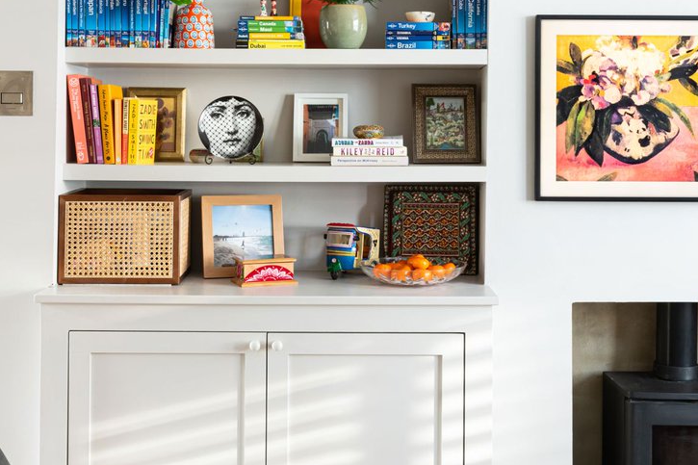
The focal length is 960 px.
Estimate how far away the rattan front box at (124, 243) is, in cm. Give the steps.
Edges: (58, 237), (189, 237)
Actual size ≈ 39.2 cm
Apparent size = 189 - 58 = 131 px
Depth = focal length × actual size / apparent size = 960 × 39.2 / 131 = 287.3 cm
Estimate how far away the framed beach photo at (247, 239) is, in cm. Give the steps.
Edges: (201, 236), (284, 236)
Actual size ≈ 26.4 cm
Apparent size = 284 - 201 = 83 px
Depth = focal length × actual size / apparent size = 960 × 26.4 / 83 = 305.3 cm
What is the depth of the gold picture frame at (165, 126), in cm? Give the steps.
Edges: (155, 87), (155, 161)
Actual size ≈ 24.2 cm
Apparent size = 161 - 87 = 74 px
Depth = focal length × actual size / apparent size = 960 × 24.2 / 74 = 313.9 cm
